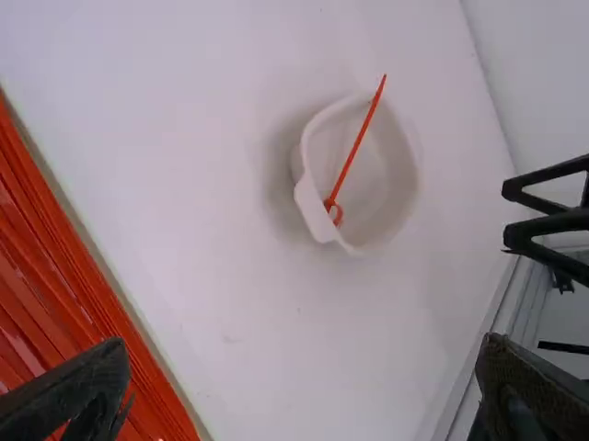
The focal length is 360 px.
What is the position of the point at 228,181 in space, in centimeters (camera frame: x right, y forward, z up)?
(-6.1, 29.7, 3.5)

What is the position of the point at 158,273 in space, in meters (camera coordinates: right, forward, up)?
(-0.099, 0.246, -0.034)

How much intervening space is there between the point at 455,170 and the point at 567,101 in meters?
0.36

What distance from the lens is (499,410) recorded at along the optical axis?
0.09 meters

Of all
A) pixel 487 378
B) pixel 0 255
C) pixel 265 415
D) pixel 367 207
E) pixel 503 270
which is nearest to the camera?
pixel 487 378

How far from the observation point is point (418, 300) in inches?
18.57

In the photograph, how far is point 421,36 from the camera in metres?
0.60

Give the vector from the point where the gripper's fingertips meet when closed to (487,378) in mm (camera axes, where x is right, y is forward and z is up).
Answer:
(46, -5, -5)

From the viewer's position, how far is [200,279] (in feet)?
0.88

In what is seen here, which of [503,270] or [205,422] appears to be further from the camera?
[503,270]

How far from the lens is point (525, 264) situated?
72.7cm

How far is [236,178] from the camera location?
11.93 inches

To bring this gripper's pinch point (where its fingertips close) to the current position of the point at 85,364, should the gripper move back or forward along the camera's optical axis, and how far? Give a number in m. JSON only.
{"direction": "back", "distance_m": 0.019}

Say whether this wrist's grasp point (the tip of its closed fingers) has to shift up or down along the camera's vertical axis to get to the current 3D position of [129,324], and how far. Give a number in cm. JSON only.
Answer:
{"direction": "down", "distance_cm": 2.9}

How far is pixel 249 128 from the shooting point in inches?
12.63

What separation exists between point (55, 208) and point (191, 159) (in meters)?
0.10

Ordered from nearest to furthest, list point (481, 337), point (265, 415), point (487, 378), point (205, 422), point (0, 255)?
point (487, 378), point (0, 255), point (205, 422), point (265, 415), point (481, 337)

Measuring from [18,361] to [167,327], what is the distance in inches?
3.22

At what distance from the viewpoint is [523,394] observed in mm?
76

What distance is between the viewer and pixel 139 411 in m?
0.22

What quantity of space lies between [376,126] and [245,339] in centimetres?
29.0

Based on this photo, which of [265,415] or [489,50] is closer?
[265,415]

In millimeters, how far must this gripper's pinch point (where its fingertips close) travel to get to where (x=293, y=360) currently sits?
237

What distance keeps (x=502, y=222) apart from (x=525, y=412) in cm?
75.8

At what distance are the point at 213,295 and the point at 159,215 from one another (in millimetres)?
71

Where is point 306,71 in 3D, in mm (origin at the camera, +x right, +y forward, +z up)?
(4, 385, 165)
